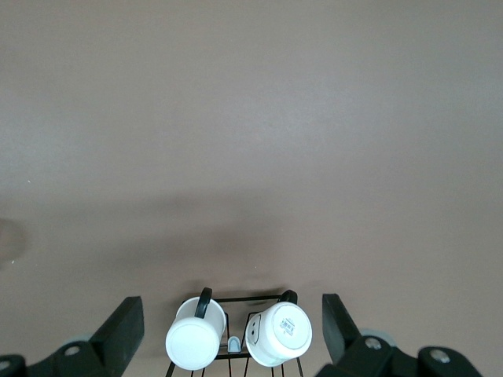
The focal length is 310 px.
How far sideways must you move the gripper to be aligned with the cup at pixel (196, 330) in cm? Left by 7.5 centimeters.
Would the gripper still be short of the cup at pixel (196, 330) after advancing 20 centimeters in the direction it points? Yep.
